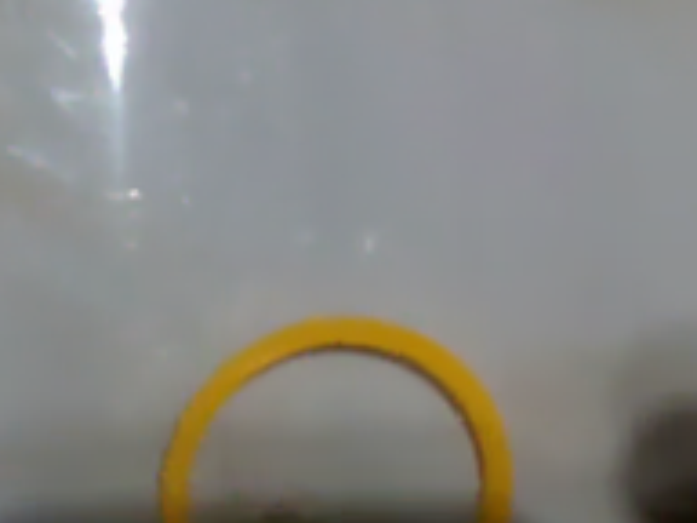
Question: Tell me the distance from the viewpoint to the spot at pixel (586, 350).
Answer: 287 millimetres

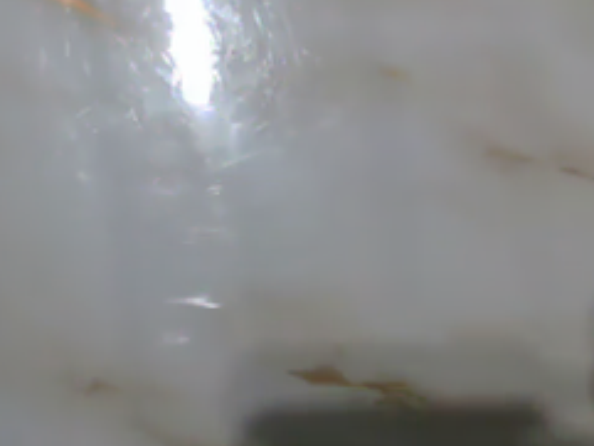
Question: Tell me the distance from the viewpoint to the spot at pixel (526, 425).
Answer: 368 millimetres

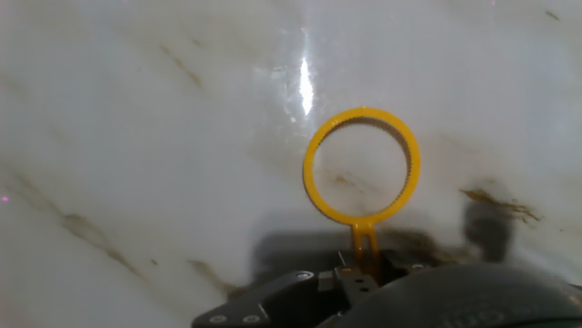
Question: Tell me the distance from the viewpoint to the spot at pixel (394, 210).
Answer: 217 millimetres

